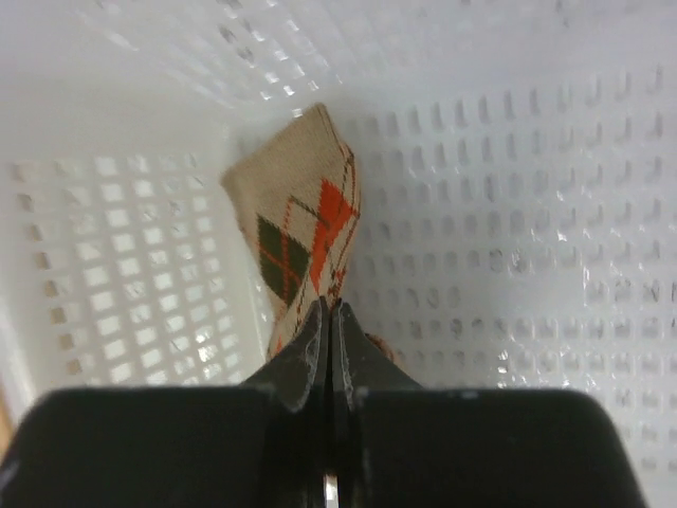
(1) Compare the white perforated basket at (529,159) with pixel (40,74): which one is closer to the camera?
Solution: The closer one is pixel (40,74).
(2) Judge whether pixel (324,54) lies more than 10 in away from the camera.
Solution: no
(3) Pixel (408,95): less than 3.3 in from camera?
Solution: no
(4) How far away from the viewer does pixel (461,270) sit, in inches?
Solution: Maybe 7.4 in.
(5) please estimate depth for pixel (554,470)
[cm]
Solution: Depth: 3.0 cm.
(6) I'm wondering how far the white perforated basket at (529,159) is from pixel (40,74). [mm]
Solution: Just about 184 mm.
